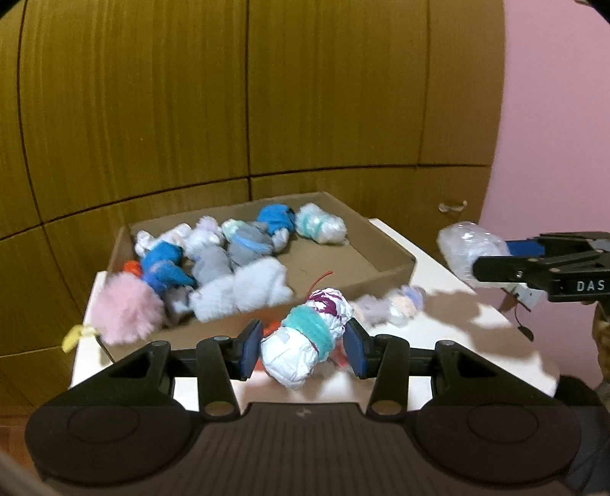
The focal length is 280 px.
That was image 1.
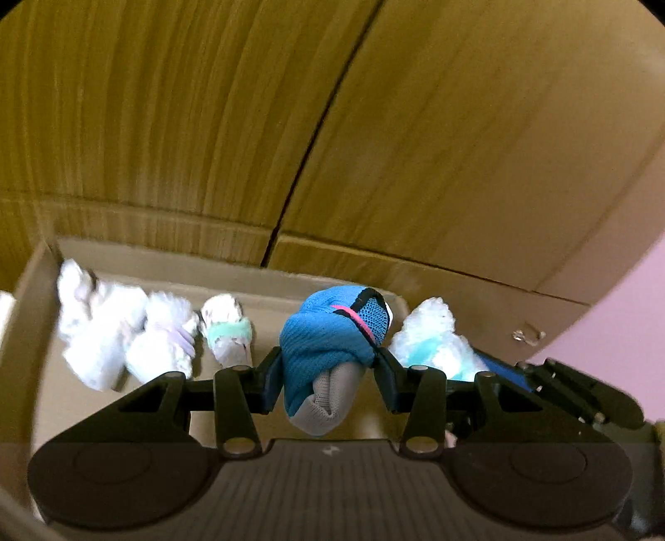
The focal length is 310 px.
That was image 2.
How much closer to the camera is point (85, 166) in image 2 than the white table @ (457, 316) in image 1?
15.6 cm
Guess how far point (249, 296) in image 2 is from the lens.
approx. 21.0 cm
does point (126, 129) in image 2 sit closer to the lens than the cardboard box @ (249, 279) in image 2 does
yes
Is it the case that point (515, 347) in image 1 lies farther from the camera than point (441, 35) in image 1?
no
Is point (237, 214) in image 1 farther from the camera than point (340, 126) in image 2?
yes
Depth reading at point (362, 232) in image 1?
approx. 33.4 cm
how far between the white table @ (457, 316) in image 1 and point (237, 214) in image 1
approx. 29.1 cm
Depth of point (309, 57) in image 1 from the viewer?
approx. 29.5 cm
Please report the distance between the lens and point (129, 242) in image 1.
approx. 30.0 cm
